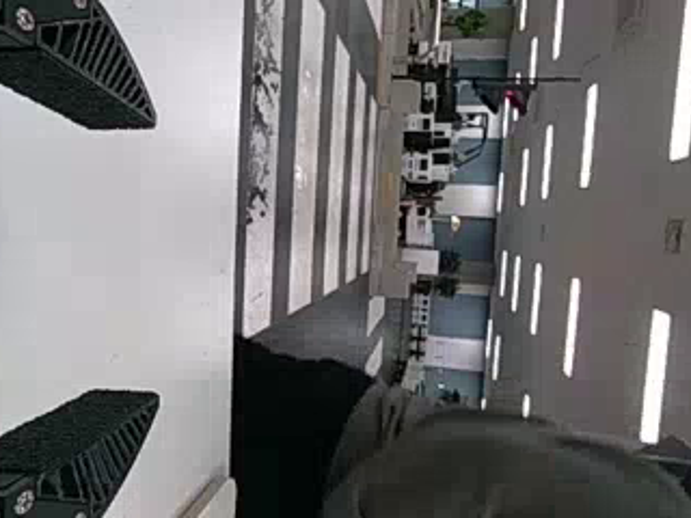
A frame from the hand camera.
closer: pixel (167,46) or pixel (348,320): pixel (167,46)
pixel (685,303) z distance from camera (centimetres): 337
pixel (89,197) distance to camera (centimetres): 33
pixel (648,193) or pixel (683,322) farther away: pixel (648,193)
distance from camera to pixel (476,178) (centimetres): 1072
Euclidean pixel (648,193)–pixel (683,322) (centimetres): 127
